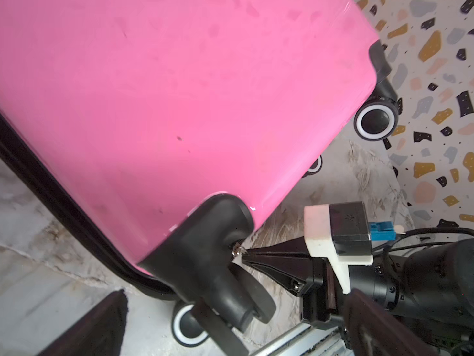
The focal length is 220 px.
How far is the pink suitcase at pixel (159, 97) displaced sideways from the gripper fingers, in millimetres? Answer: Left: 44 mm
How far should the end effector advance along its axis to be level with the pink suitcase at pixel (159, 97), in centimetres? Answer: 6.5 cm
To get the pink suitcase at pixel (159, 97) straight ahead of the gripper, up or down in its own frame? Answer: Up
